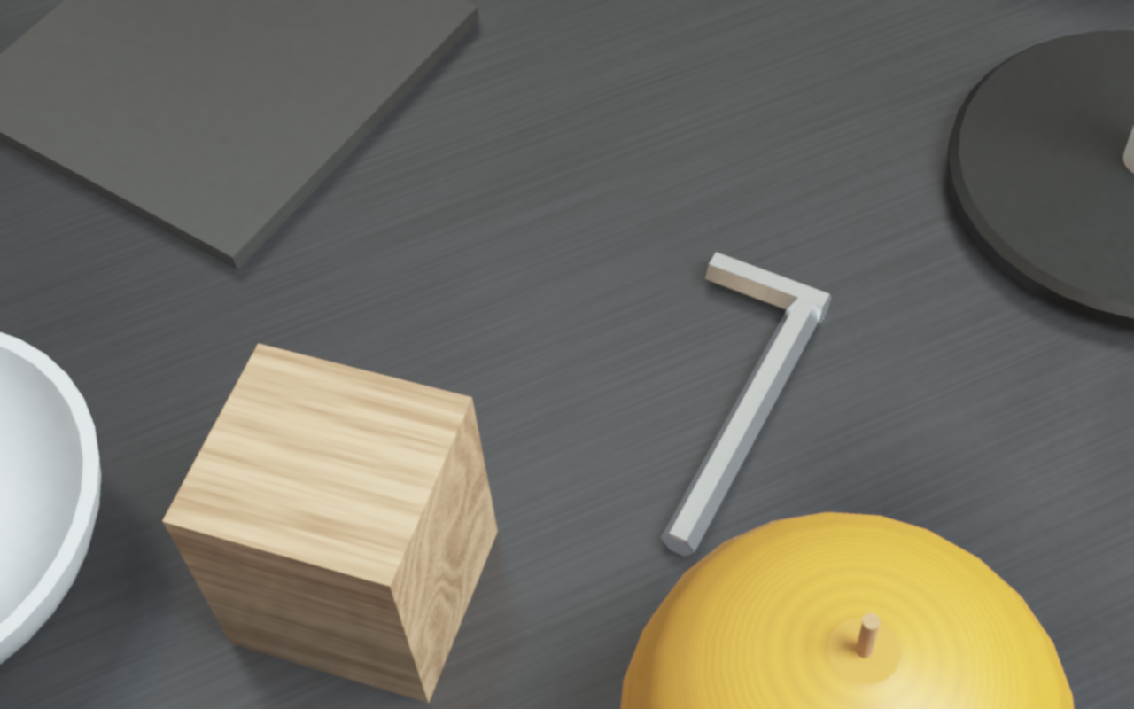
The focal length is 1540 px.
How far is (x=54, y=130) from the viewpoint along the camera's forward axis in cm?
39.2

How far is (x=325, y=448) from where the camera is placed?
0.911ft

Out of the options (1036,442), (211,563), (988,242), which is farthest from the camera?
(988,242)

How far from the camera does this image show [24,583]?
31.8 centimetres

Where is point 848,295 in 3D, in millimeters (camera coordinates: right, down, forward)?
(65, -14, 354)

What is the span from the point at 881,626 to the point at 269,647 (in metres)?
0.131

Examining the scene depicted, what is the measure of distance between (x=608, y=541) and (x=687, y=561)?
0.017 m

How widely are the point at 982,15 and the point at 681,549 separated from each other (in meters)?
0.178

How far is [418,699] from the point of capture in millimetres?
303

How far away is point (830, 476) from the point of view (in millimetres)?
327

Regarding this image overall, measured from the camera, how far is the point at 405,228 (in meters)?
0.373

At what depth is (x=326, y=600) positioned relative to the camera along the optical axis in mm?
276

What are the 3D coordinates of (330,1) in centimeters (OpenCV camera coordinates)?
(-6.3, -9.5, 41.4)

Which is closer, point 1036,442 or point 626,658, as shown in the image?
point 626,658

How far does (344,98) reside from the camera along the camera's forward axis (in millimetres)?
392

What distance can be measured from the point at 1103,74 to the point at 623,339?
139 mm

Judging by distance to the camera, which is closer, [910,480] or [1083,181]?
[910,480]
